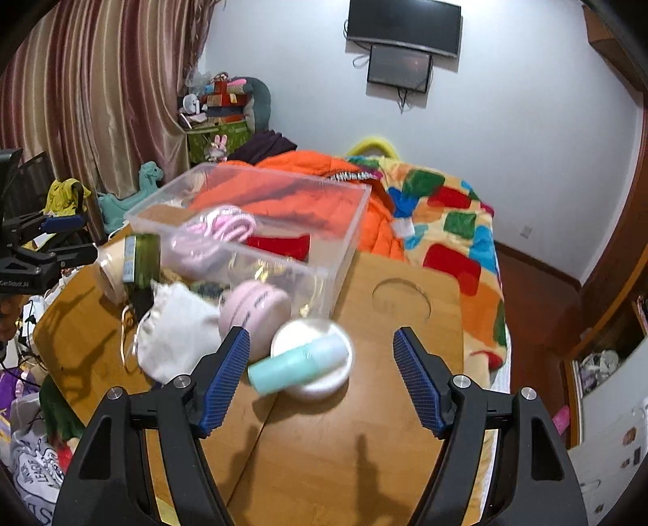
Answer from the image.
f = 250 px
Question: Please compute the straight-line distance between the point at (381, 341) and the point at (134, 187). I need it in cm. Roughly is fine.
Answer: Somewhere around 209 centimetres.

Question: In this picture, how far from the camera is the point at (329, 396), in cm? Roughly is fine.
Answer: It's about 18 centimetres away.

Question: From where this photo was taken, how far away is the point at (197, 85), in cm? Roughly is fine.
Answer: Somewhere near 149 centimetres.

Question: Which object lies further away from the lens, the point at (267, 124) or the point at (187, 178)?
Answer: Looks like the point at (267, 124).

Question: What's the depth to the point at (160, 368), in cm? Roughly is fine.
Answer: About 16 centimetres.

